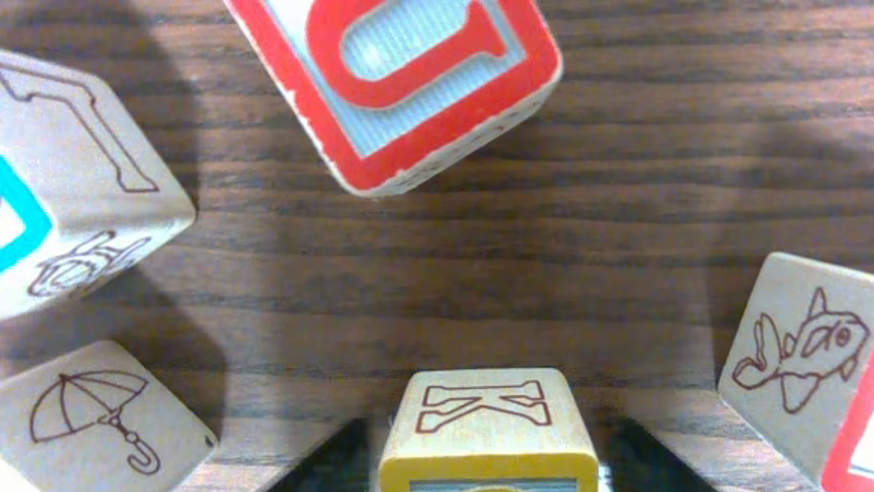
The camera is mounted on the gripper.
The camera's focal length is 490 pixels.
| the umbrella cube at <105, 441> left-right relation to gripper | left |
